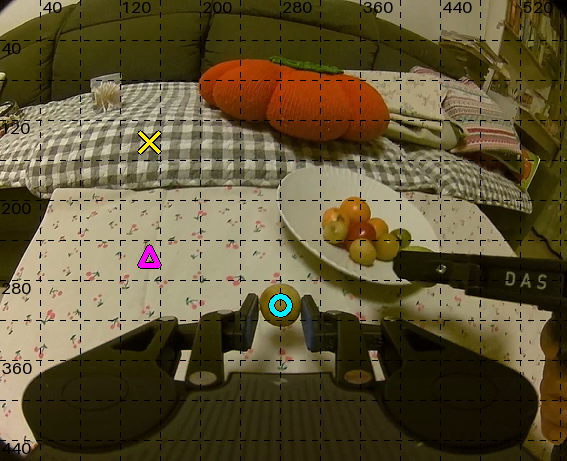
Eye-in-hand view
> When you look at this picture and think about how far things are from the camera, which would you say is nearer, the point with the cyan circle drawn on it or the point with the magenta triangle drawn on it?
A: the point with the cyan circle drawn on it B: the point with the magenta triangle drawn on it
A: the point with the cyan circle drawn on it
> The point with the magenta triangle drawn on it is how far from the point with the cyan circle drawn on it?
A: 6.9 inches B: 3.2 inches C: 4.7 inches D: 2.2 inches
A: 6.9 inches
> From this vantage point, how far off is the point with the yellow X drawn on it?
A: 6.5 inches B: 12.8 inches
B: 12.8 inches
